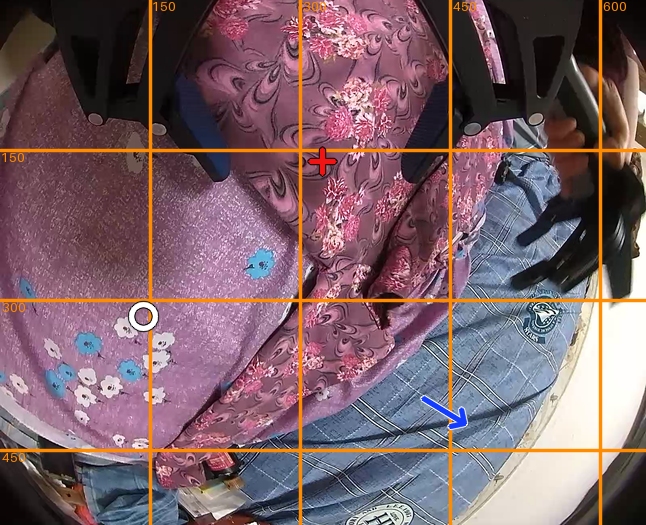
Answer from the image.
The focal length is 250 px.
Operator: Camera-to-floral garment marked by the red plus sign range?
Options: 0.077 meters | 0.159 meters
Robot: 0.159 meters
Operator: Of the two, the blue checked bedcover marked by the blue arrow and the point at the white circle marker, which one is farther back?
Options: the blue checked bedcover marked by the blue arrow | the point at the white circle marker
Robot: the blue checked bedcover marked by the blue arrow
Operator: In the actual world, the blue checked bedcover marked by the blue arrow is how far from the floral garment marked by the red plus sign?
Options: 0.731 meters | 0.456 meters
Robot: 0.456 meters
